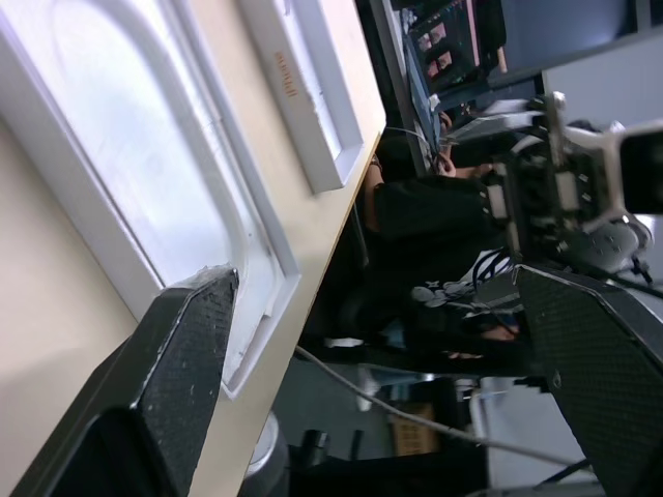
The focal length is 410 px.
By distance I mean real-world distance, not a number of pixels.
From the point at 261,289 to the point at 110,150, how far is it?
113mm

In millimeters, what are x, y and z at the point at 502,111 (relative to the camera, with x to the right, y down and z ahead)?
(102, -83, 241)

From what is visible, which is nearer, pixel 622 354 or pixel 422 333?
pixel 622 354

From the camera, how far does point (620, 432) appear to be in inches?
2.59

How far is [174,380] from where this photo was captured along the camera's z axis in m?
0.066

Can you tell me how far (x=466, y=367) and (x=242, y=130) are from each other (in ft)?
2.911

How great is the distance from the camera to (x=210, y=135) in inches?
7.92

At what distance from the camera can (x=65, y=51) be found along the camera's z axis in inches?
5.25

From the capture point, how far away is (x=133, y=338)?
0.215 feet

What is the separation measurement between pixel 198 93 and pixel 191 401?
0.541 ft

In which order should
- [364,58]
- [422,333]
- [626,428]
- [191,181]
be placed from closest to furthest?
[626,428]
[191,181]
[364,58]
[422,333]

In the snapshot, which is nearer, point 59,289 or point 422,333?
point 59,289

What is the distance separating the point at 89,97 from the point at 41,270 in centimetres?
6.1

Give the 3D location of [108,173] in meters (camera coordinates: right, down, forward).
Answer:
(-0.080, -0.028, 0.145)

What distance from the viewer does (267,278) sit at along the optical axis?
24.1 cm

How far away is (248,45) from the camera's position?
249 millimetres

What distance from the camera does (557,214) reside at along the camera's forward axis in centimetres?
23.2

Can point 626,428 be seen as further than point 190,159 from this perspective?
No

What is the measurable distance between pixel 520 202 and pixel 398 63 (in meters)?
0.931

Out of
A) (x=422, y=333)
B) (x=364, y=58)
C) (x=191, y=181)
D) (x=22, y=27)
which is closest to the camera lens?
(x=22, y=27)

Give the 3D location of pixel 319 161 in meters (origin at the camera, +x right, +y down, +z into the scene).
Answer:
(-0.009, -0.068, 0.312)

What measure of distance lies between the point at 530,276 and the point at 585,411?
0.107 feet

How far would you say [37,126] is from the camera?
0.125 metres
